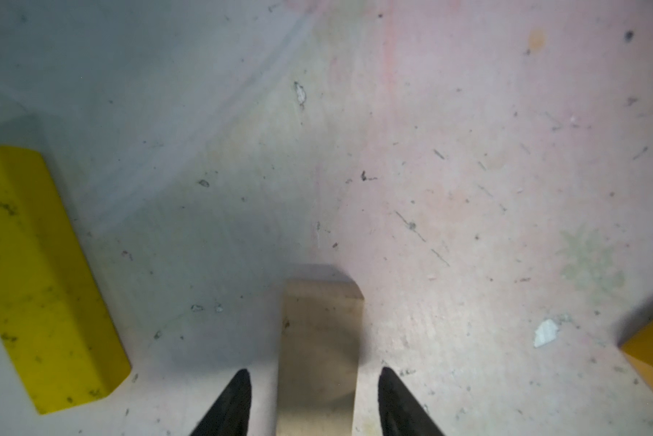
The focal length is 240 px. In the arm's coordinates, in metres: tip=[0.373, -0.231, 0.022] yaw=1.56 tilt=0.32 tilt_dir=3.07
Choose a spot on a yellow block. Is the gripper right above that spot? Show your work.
Yellow block: at (38, 278)
Spot straight below the gripper: (314, 372)
Gap right in the picture ~ -0.093 m
Gap up in the picture ~ 0.039 m
Picture right, in the arm's axes = (cos(yaw), sin(yaw)) = (cos(1.56), sin(1.56)) = (0.011, 1.000)
Picture up, in the arm's axes = (-sin(yaw), cos(yaw)) = (-1.000, 0.011)
Move = gap right * picture right + gap up * picture up = -0.093 * (0.011, 1.000) + 0.039 * (-1.000, 0.011) = (-0.040, -0.093) m
New position = tip + move = (0.373, -0.231) + (-0.040, -0.093) = (0.333, -0.324) m
Distance to move = sqrt((-0.040)**2 + (-0.093)**2) = 0.101 m
Lined up (within 0.02 m)? 0.101 >= 0.02, so no
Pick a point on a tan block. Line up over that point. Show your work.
Tan block: at (319, 340)
Spot straight below the gripper: (314, 372)
Gap right in the picture ~ 0.002 m
Gap up in the picture ~ 0.017 m
Picture right, in the arm's axes = (cos(yaw), sin(yaw)) = (cos(1.56), sin(1.56)) = (0.011, 1.000)
Picture up, in the arm's axes = (-sin(yaw), cos(yaw)) = (-1.000, 0.011)
Move = gap right * picture right + gap up * picture up = 0.002 * (0.011, 1.000) + 0.017 * (-1.000, 0.011) = (-0.017, 0.002) m
New position = tip + move = (0.373, -0.231) + (-0.017, 0.002) = (0.356, -0.229) m
Distance to move = sqrt((-0.017)**2 + 0.002**2) = 0.017 m
Lined up to begin with (within 0.02 m)? 0.017 < 0.02, so yes
